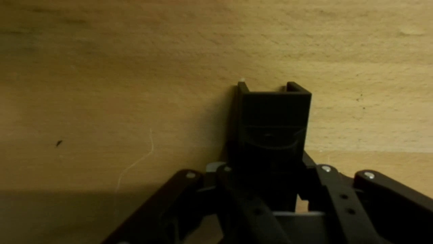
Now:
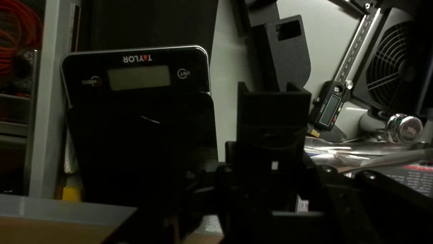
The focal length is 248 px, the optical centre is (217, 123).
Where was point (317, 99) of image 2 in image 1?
out of view
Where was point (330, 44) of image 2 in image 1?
out of view
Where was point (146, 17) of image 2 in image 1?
out of view
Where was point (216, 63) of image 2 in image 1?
out of view
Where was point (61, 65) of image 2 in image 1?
out of view
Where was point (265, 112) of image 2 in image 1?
moved
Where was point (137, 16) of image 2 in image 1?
out of view
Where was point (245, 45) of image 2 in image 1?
out of view
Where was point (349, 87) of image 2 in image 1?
out of view
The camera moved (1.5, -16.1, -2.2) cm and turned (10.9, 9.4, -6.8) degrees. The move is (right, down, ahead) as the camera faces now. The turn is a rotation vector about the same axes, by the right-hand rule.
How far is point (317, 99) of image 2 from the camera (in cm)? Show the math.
In image 1: out of view, so can't triangulate
Depth ≈ 32.5 cm
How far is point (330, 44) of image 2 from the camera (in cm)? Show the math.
In image 1: out of view, so can't triangulate
Depth ≈ 32.5 cm
